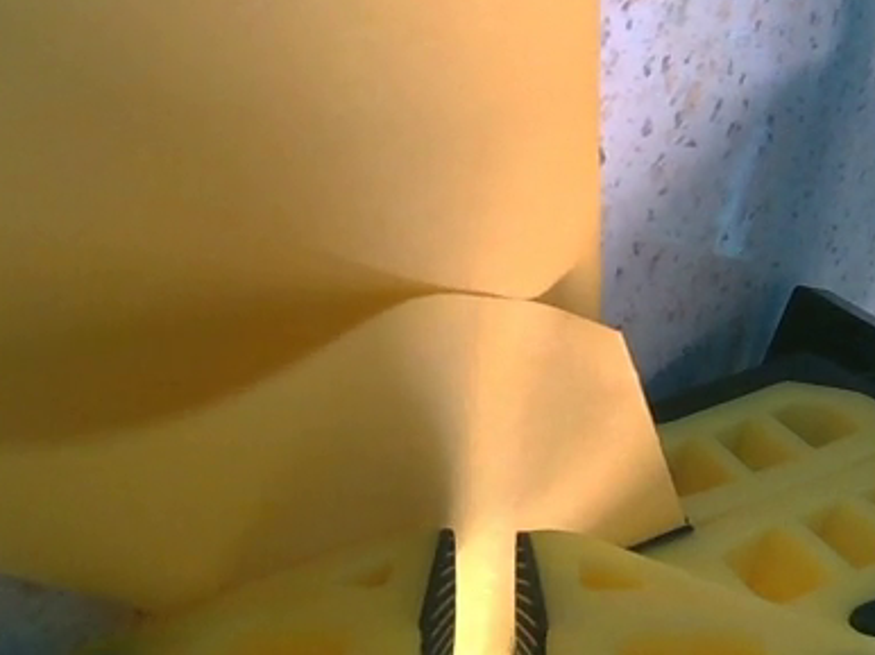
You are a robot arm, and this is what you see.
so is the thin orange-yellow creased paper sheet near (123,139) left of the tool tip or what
yes

